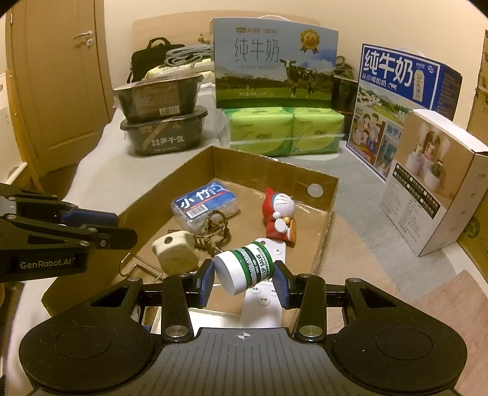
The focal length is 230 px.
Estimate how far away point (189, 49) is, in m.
0.877
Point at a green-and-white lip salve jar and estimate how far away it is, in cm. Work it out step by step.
Pixel: (244, 268)
Edge pixels: (237, 248), (252, 287)
Size in the image = sqrt((252 - 237)**2 + (287 - 248)**2) = 42 px
Physical size ~ 2.5 cm
Depth = focal length * physical size / size in the image = 230 * 2.5 / 42 = 13.7 cm
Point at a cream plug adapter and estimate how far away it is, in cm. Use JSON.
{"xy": [175, 253], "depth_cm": 22.5}
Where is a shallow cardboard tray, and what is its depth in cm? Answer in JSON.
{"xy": [170, 180], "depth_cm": 29.5}
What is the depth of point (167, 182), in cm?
29.2
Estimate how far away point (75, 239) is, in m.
0.107
